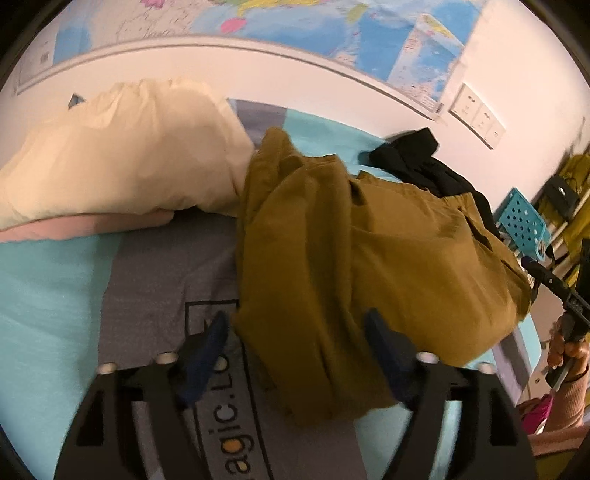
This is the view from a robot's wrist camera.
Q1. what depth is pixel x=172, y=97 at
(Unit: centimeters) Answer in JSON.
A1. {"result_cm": 16}

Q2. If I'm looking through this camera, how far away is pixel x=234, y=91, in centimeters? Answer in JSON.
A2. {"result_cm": 28}

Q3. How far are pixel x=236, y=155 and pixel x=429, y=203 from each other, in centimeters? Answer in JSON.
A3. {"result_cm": 26}

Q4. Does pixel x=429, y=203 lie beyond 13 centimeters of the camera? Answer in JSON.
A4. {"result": true}

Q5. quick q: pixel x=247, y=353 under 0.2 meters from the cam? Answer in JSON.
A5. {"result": true}

